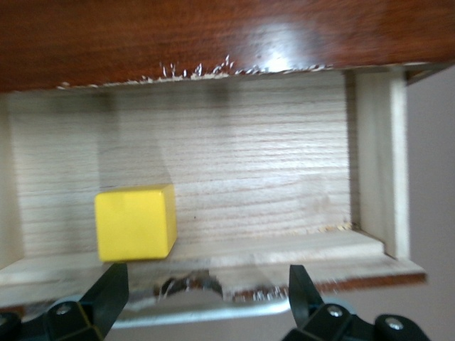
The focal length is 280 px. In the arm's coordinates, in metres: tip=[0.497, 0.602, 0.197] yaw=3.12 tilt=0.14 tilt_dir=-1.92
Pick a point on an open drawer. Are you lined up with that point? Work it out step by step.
Open drawer: pixel (234, 178)
Where the gripper would land: (212, 245)
Gap right in the picture ≈ 0.021 m
Gap up in the picture ≈ 0.054 m
Picture right, in the arm's axes = (cos(yaw), sin(yaw)) = (cos(3.12), sin(3.12)) = (-1.000, 0.022)
Picture up, in the arm's axes = (-sin(yaw), cos(yaw)) = (-0.022, -1.000)
Move = gap right × picture right + gap up × picture up = 0.021 × (-1.000, 0.022) + 0.054 × (-0.022, -1.000) = (-0.022, -0.054) m
Goal = tip + move = (0.497, 0.602) + (-0.022, -0.054) = (0.475, 0.548) m
Distance to move = √((-0.022)² + (-0.054)²) = 0.058 m
Lined up (within 0.02 m)? 0.058 ≥ 0.02, so no
